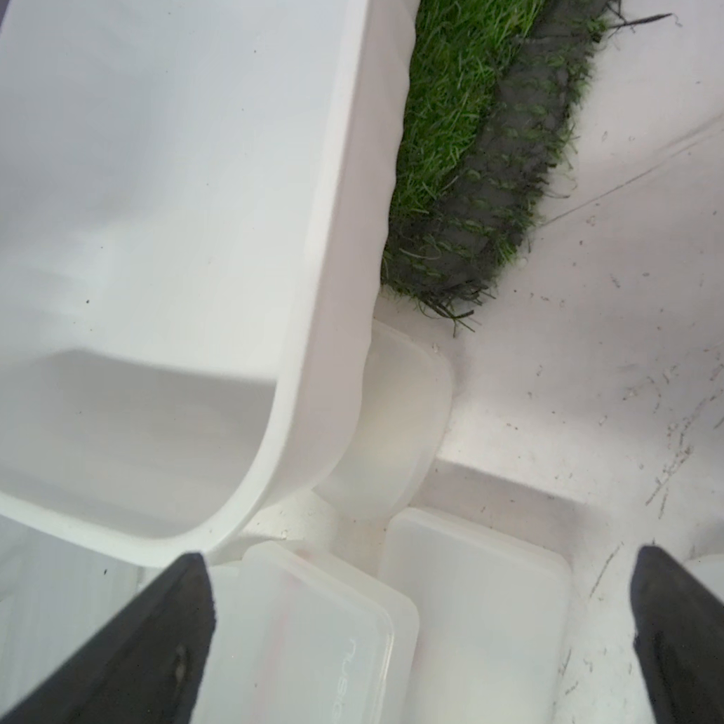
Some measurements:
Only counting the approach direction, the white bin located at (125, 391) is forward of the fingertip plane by 15.3cm.
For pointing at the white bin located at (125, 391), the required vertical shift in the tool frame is down.
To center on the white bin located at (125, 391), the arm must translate left.
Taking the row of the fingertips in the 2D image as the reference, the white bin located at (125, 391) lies above it.
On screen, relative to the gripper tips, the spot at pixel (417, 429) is higher.
